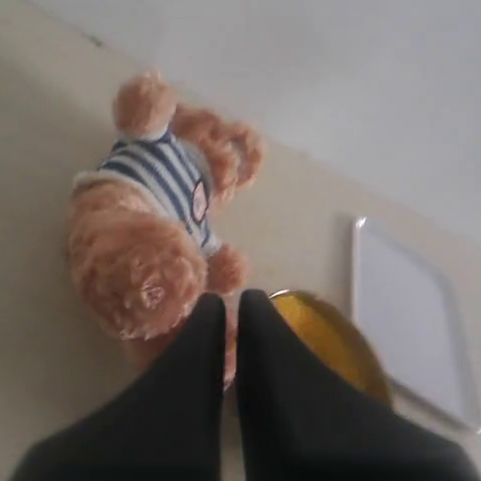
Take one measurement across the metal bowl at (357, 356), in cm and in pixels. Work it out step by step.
Real size ≈ 12.3 cm
Opposite edges: (284, 290), (391, 397)
Size in the image = √((391 - 284)² + (397 - 290)²) = 151 px
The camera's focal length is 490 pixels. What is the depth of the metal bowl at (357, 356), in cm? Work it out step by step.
Depth = focal length × real size / size in the image = 490 × 12.3 / 151 = 39.9 cm
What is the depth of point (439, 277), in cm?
74.3
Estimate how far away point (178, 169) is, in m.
0.377
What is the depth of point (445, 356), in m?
0.617
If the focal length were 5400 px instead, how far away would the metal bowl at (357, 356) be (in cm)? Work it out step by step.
Depth = focal length × real size / size in the image = 5400 × 12.3 / 151 = 439.9 cm
